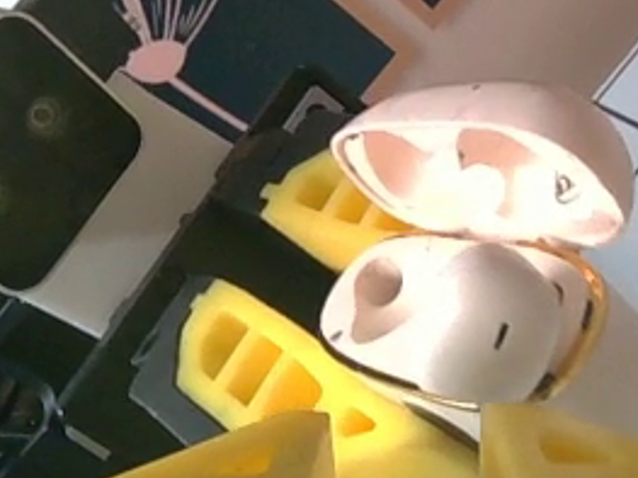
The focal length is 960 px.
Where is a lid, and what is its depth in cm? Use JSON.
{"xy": [498, 163], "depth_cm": 13.1}
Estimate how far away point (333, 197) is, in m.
0.174
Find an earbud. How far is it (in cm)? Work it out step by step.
Location: (449, 316)
Edge pixels: (418, 387), (473, 244)
Apparent span = √((473 − 418)² + (387 − 244)²) = 153 px
Actual span ≈ 2.0 cm
Distance from the camera = focal length × actual span ÷ apparent span = 960 × 2.0 ÷ 153 = 12.5 cm
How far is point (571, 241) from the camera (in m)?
0.126
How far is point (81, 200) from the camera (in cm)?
19.0
